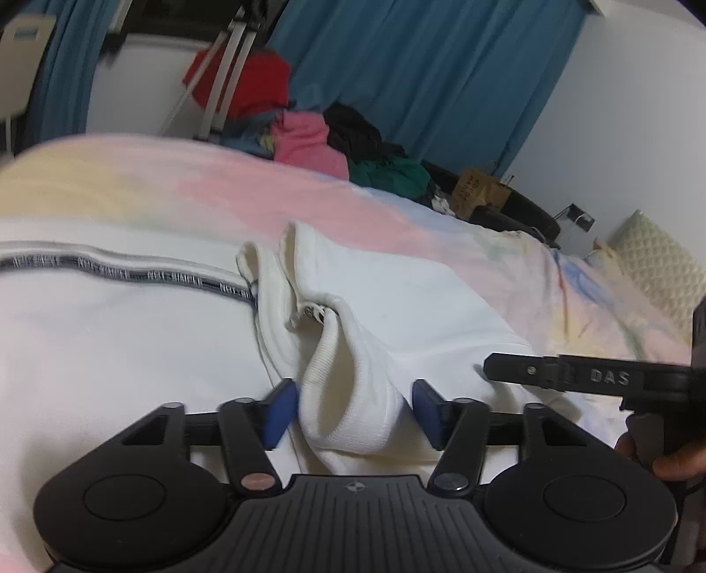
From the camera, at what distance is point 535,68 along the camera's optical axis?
1.471 m

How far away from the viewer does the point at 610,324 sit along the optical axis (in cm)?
77.9

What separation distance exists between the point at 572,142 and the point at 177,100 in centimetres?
221.4

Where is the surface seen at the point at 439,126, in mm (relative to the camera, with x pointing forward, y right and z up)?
(1641, 493, 1054)

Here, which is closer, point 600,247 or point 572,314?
point 572,314

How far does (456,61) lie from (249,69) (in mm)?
1181

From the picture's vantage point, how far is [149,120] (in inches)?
48.96

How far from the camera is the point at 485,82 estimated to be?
59.82 inches

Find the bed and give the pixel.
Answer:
(274, 190)

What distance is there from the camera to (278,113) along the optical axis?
1151mm

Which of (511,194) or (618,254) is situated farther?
(511,194)

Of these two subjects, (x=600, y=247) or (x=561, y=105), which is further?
(x=561, y=105)

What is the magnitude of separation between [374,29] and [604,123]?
4.514ft

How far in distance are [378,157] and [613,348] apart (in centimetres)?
127.7

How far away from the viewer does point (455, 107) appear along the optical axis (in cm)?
159.8

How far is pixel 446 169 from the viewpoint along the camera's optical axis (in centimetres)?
184.7

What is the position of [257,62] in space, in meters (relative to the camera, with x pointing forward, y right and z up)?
(1.001, -0.378, 0.982)

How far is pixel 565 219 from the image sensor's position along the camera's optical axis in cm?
157.6
